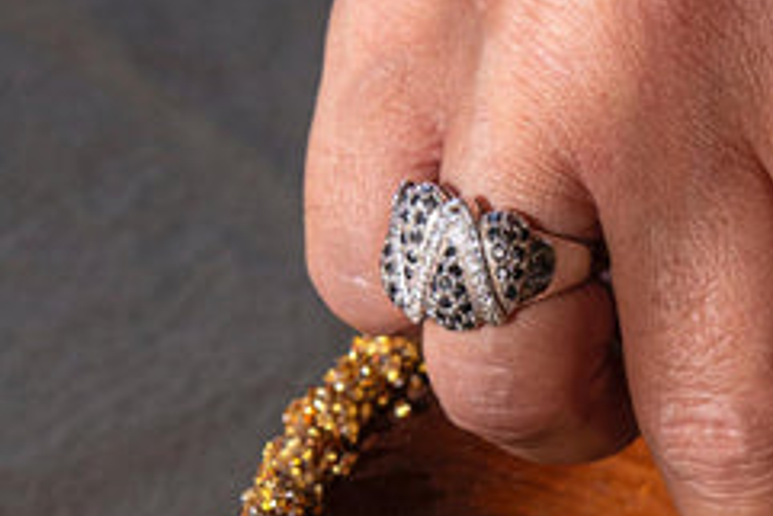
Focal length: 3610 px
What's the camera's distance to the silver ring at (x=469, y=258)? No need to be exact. Approximately 400 mm.
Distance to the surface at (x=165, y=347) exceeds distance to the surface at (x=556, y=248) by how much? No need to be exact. Approximately 138 mm.
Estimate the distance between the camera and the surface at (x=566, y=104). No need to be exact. Approximately 398 mm.
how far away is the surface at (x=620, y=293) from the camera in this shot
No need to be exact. Approximately 406 mm.
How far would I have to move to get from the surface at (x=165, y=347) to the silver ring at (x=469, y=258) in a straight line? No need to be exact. Approximately 155 mm.
